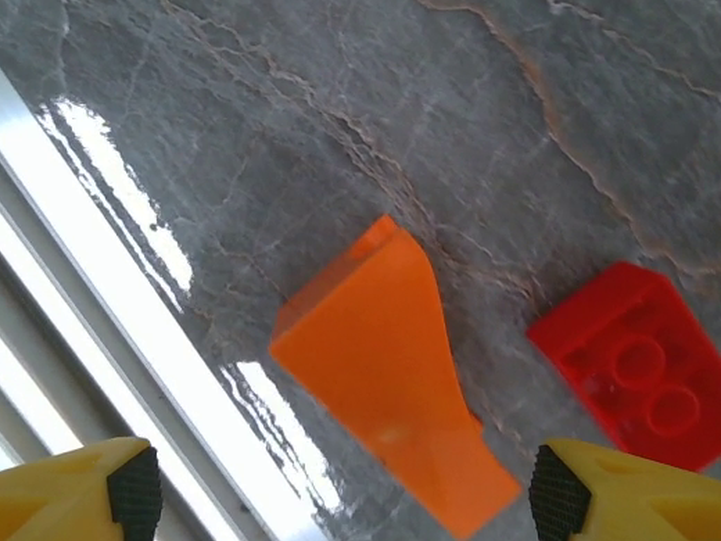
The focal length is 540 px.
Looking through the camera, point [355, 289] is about 4.3 inches away.
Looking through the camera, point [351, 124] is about 5.3 inches away.
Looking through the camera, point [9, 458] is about 5.8 inches away.
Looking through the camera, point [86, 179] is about 5.2 inches away.
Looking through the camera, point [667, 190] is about 5.6 inches away.
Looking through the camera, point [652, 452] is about 5.3 inches away.
